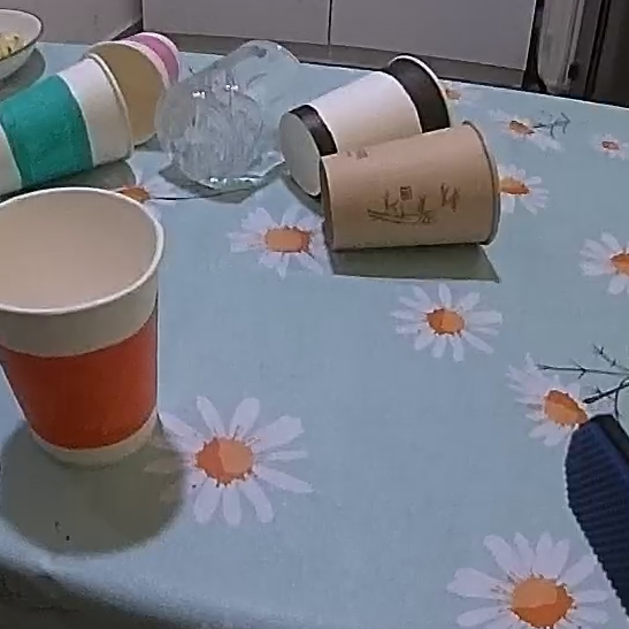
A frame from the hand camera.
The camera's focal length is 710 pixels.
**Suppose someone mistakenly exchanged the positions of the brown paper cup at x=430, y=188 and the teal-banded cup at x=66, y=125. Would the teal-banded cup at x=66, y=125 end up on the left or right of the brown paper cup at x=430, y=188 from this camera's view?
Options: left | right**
right

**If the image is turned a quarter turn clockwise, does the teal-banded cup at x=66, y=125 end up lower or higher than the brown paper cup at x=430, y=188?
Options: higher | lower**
higher

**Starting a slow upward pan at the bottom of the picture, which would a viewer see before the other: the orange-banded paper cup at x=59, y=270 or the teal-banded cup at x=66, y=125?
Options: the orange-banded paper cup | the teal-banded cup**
the orange-banded paper cup

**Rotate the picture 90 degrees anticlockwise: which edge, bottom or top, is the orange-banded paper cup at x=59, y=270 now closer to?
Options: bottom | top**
bottom

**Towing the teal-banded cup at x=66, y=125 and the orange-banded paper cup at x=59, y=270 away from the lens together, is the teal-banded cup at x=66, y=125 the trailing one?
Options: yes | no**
no

